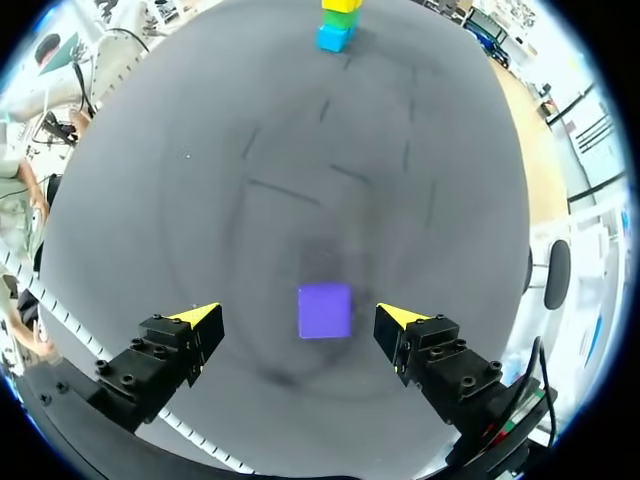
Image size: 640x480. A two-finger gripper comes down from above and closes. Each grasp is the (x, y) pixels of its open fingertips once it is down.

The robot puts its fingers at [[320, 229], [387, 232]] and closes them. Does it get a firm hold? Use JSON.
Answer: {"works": false, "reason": "misses"}

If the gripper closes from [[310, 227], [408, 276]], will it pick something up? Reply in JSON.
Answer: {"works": false, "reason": "misses"}

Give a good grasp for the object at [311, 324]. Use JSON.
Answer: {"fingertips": [[283, 305], [359, 303]]}

